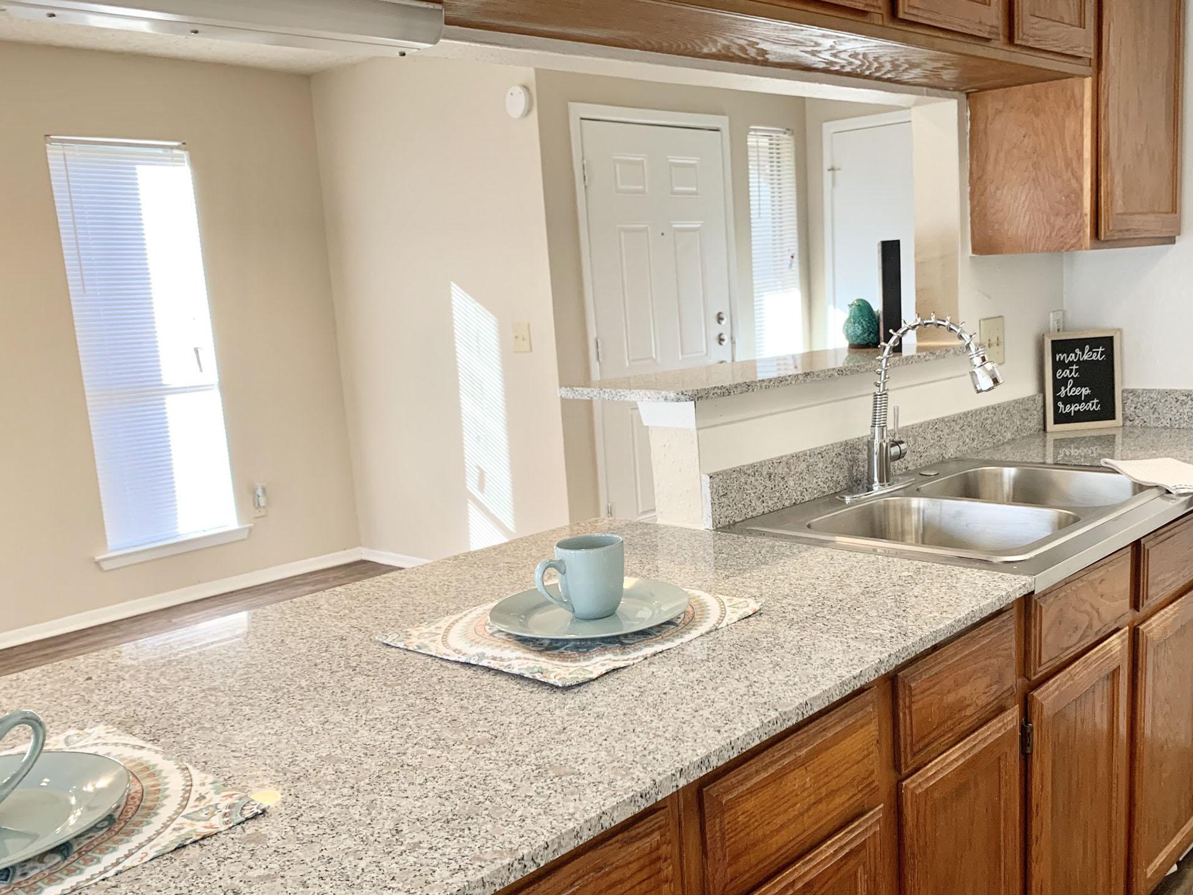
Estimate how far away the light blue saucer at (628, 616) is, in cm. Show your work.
Edges: (490, 623), (688, 599)
Physical span ≈ 25.1 cm
Span in the image = √((688 − 490)² + (623 − 599)²) = 199 px
Focal length ≈ 1100 px
Depth = focal length × physical span ÷ span in the image = 1100 × 25.1 ÷ 199 = 138.7 cm
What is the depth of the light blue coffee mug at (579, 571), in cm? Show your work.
Edges: (534, 576), (624, 576)
Physical span ≈ 11.0 cm
Span in the image = 624 − 534 = 90 px
Depth = focal length × physical span ÷ span in the image = 1100 × 11.0 ÷ 90 = 134.4 cm
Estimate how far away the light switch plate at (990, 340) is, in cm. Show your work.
Edges: (998, 315), (999, 364)
Physical span ≈ 12.2 cm
Span in the image = √((999 − 998)² + (364 − 315)²) = 49 px
Depth = focal length × physical span ÷ span in the image = 1100 × 12.2 ÷ 49 = 273.9 cm
